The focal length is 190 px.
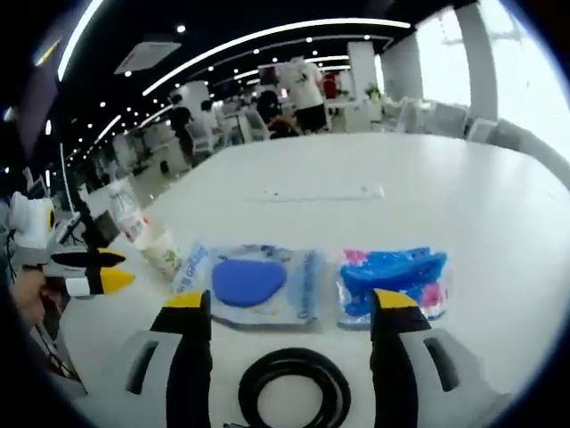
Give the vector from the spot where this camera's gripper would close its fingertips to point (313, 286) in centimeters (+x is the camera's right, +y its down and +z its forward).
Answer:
(1.6, 2.7, 6.4)

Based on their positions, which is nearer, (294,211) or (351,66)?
(294,211)

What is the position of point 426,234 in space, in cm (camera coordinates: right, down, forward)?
(21.8, 3.8, 24.1)

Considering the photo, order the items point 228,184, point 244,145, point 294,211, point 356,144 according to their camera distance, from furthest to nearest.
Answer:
point 244,145 → point 356,144 → point 228,184 → point 294,211

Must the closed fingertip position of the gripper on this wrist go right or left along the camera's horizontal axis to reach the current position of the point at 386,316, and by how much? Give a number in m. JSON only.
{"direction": "right", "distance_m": 0.036}

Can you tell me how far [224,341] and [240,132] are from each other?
353.5 centimetres

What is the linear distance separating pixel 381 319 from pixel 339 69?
5.674 meters

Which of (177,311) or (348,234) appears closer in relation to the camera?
(177,311)

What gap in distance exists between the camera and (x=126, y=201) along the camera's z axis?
24.3 centimetres

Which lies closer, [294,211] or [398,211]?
[398,211]

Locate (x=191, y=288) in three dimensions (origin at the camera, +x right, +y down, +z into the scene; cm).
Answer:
(-14.1, 11.3, 23.1)

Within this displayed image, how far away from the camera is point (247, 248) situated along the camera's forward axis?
28.9 centimetres

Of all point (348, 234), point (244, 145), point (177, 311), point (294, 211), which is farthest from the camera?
point (244, 145)

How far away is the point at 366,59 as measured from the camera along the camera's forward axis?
3.504m

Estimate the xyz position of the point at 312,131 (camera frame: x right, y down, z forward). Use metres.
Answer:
(0.322, -1.087, 2.446)

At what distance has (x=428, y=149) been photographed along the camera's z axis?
0.543 metres

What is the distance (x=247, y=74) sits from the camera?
3956 millimetres

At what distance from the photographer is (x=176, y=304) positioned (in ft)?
0.273

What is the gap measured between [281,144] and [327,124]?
76.59 inches

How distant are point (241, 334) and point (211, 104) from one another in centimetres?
319.4

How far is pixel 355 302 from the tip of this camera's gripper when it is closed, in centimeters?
8.7

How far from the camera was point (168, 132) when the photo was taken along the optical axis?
3.585 metres

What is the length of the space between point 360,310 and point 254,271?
0.467 feet

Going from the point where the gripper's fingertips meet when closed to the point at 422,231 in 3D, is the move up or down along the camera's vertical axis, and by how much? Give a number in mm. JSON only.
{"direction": "up", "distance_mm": 21}

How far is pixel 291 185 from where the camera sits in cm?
45.8

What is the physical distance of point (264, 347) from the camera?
161 mm

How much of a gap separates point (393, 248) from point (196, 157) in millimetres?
3208
